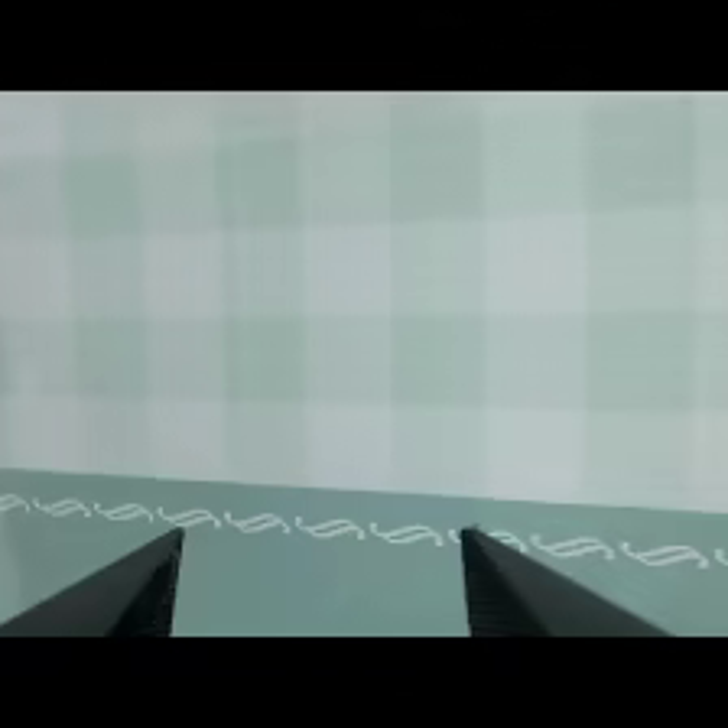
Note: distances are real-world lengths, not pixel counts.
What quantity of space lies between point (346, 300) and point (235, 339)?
56mm

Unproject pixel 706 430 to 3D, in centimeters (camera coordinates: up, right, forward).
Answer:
(-1.0, 15.1, 29.0)

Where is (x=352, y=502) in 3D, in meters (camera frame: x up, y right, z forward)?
(-0.044, 0.016, 0.335)

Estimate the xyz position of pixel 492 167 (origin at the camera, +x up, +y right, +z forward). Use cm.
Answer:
(9.6, 7.2, 30.2)

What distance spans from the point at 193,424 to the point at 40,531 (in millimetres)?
108

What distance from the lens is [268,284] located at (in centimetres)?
33.7

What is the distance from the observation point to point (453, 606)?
1.071 ft

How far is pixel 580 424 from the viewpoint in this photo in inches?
11.93

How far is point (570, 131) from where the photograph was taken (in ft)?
0.961

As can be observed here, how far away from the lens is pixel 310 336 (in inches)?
13.12

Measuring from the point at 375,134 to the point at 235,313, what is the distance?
0.099m

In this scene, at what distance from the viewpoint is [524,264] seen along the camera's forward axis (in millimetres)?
302

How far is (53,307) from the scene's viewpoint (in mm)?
374

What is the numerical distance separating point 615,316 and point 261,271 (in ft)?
0.497

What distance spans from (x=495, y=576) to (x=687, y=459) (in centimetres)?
16.3

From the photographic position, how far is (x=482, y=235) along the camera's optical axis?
306mm

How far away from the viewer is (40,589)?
0.391 metres

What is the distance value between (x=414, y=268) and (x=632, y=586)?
0.159 meters
